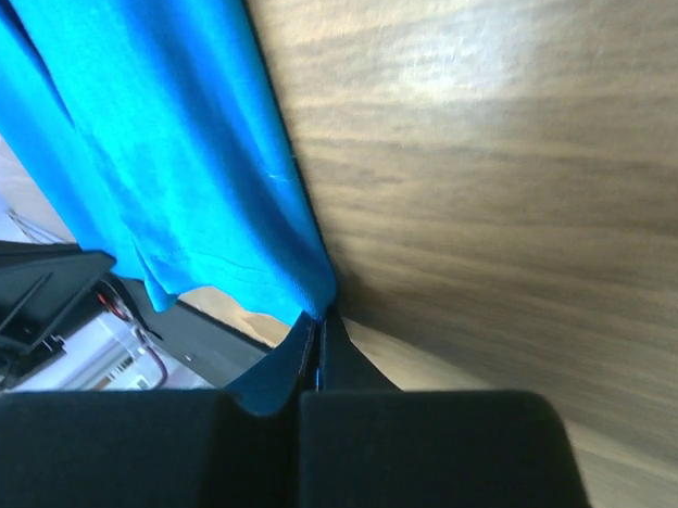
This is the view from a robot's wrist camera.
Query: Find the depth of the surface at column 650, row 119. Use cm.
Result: Maybe 5.9 centimetres.
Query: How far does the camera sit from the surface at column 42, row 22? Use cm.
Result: About 13.8 centimetres from the camera.
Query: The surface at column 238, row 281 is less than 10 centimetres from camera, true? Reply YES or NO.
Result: NO
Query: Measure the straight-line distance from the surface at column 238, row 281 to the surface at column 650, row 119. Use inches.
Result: ~5.8 inches
